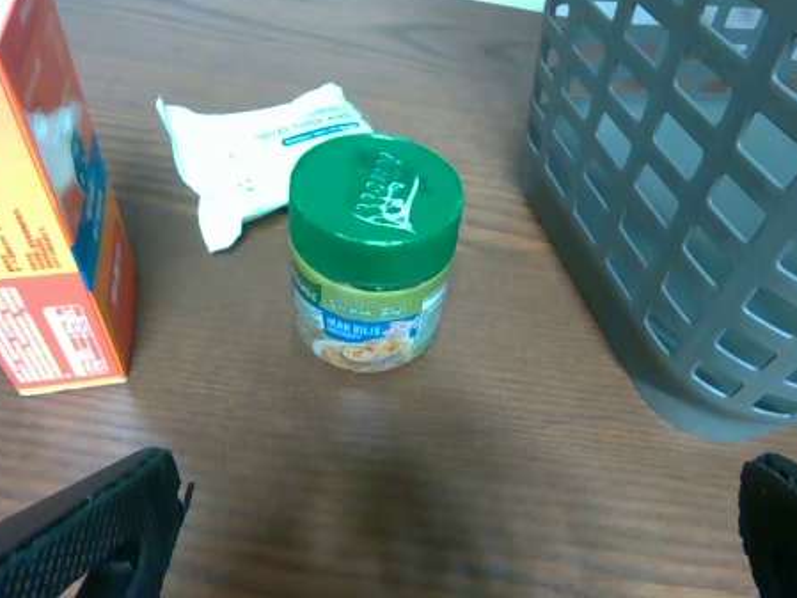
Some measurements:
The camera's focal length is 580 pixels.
Q: Looking at the image, is the white packet at pixel (236,151) situated on the gripper's left or right?
A: Left
Q: How far laterally do the gripper fingers have to travel to be aligned with the green-lidded jar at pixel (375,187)?
A: Left by 3.1 cm
Q: The gripper should point straight at the orange box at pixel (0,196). How far must it move in each in-plane direction?
A: Left by 12.9 cm, up by 2.3 cm
Q: Forward distance along the gripper's pointing direction, fingertips to the white packet at pixel (236,151)?
A: 21.6 cm
